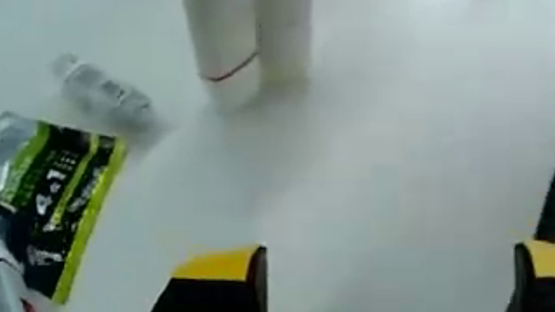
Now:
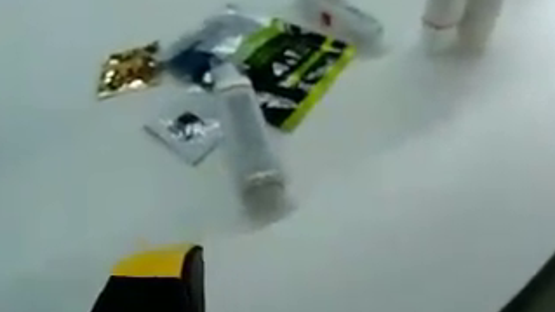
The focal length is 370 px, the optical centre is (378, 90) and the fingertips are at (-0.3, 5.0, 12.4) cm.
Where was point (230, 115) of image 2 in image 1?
out of view
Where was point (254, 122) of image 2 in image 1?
out of view
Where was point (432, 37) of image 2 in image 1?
[219, 91]
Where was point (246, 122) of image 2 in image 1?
out of view
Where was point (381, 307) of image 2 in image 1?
out of view
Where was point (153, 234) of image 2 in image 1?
out of view
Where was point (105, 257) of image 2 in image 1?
out of view
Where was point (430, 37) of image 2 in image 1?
[217, 91]
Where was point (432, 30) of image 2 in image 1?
[212, 83]
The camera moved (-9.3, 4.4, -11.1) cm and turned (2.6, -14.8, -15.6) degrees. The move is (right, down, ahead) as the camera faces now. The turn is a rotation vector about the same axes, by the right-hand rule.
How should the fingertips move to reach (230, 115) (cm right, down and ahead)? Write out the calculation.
Match in image 1: out of view, so can't triangulate
Estimated depth ≈ 23.0 cm
Right of the camera ≈ -9.8 cm
Down from the camera ≈ 1.6 cm
From the fingertips = (right, down, depth) − fingertips = (-9.8, 1.6, 23.0) − (-0.3, 5.0, 12.4) = (-9.5, -3.4, 10.6) cm
Is that point where the fingertips would close? no
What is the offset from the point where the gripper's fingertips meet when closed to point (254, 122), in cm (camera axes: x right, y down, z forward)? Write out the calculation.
Match in image 1: out of view, so can't triangulate
Estimated depth ≈ 22.8 cm
Right of the camera ≈ -8.0 cm
Down from the camera ≈ 2.0 cm
From the fingertips = (right, down, depth) − fingertips = (-8.0, 2.0, 22.8) − (-0.3, 5.0, 12.4) = (-7.7, -3.0, 10.4) cm
Is that point where the fingertips would close? no
